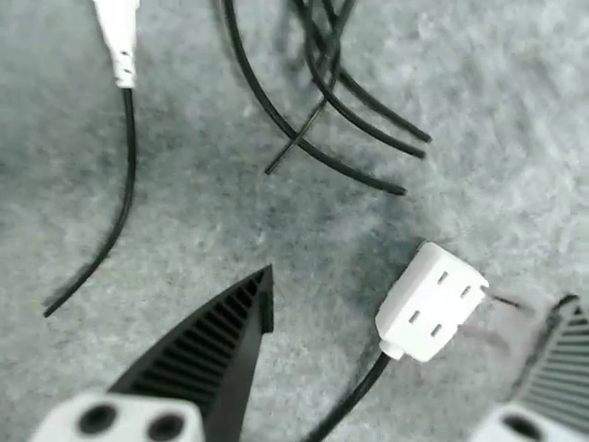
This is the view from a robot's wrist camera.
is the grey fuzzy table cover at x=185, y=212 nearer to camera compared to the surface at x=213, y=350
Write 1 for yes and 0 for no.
0
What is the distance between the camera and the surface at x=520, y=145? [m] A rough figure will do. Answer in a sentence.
The distance from the camera to the surface at x=520, y=145 is 0.18 meters.
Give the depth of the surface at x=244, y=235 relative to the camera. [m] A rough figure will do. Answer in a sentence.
Looking through the camera, the surface at x=244, y=235 is about 0.20 meters away.
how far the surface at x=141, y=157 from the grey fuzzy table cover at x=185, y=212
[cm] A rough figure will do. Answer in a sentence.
The distance separating the surface at x=141, y=157 and the grey fuzzy table cover at x=185, y=212 is roughly 3 centimeters.
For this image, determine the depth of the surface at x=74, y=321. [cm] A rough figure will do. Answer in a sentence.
The camera sees the surface at x=74, y=321 at a depth of 22 centimeters.
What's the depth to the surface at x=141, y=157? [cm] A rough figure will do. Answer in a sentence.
From the lens, the surface at x=141, y=157 is about 20 centimeters away.
